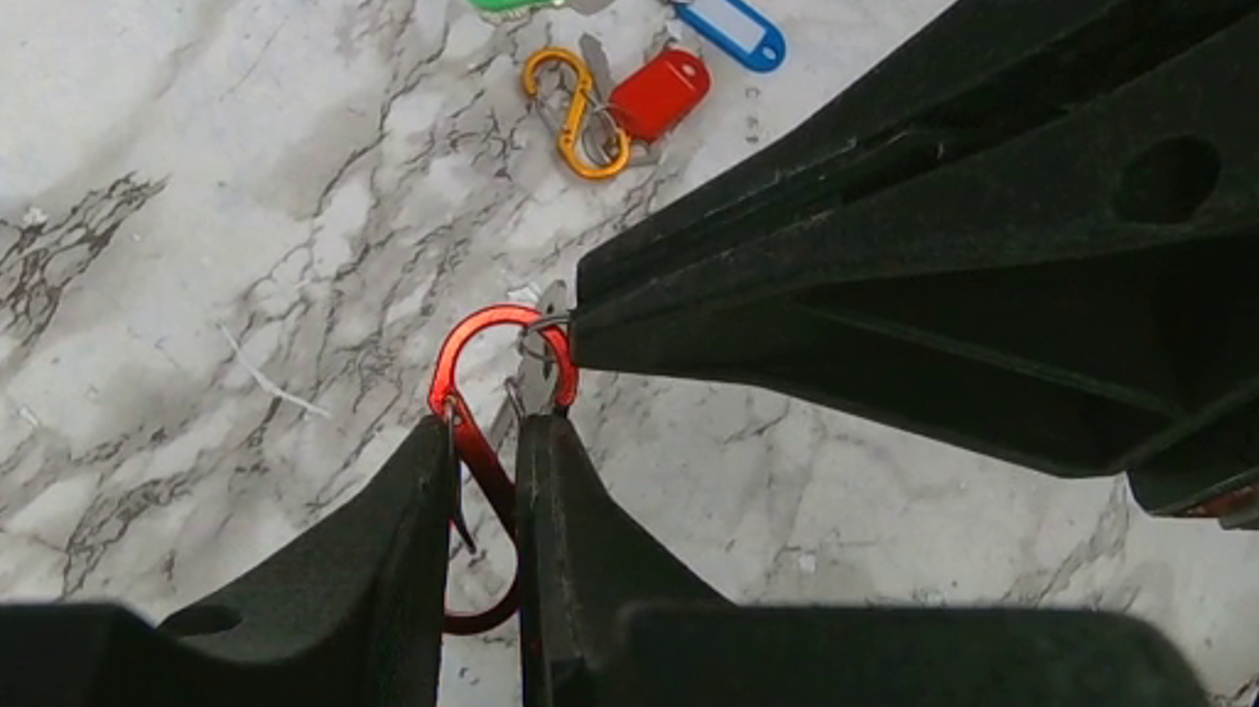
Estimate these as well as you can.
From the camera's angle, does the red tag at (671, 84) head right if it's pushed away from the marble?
yes
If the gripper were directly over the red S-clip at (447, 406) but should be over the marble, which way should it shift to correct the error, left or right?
left
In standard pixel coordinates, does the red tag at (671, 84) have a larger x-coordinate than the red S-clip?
yes
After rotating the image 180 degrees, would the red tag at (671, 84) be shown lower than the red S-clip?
yes
